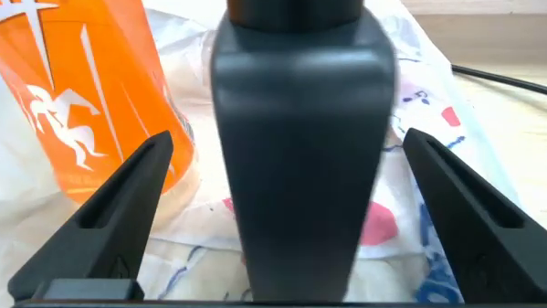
(1) How far into the scene is the spot at (533, 203), counting from the camera?
1) 11 cm 2) 16 cm
Solution: 2
(2) distance the spot at (78, 183) and the spot at (146, 109)
1) 4 cm 2) 9 cm
Solution: 1
(3) Please verify whether the lens is less than 4.7 cm from the spot at (130, 237).
1) No 2) Yes
Solution: 1
(4) distance the spot at (533, 203) and the spot at (201, 154)
1) 29 cm 2) 18 cm
Solution: 2
(5) the spot at (146, 109) further than 30 cm from cam
1) Yes 2) No
Solution: 2
(6) Could you work out the distance between the spot at (509, 207) and the spot at (130, 237)?
1) 15 cm 2) 10 cm 3) 22 cm
Solution: 2
(7) Work out which of the spot at (176, 204) and the spot at (509, 207) is closer to the camera.
1) the spot at (176, 204) 2) the spot at (509, 207)
Solution: 2
(8) Need depth of the spot at (78, 183) from the camera.
1) 12 cm 2) 24 cm 3) 3 cm 4) 6 cm
Solution: 1
